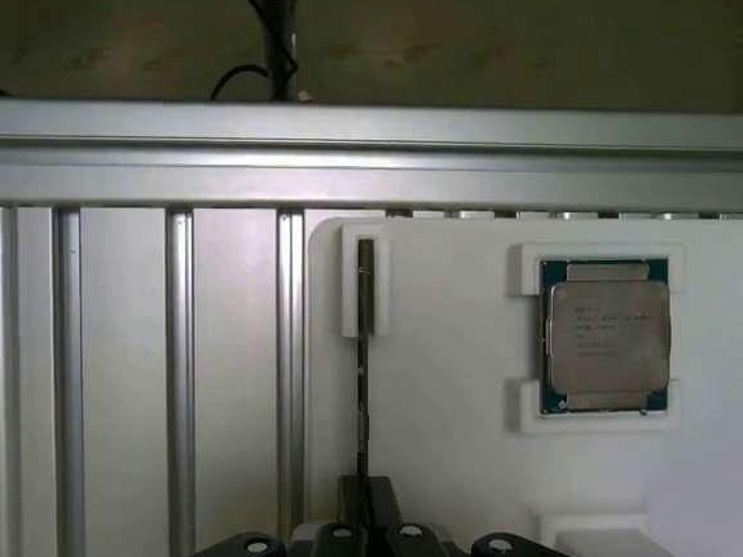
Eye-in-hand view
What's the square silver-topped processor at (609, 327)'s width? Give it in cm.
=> 4.1 cm
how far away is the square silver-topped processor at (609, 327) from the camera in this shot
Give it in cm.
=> 16.3 cm
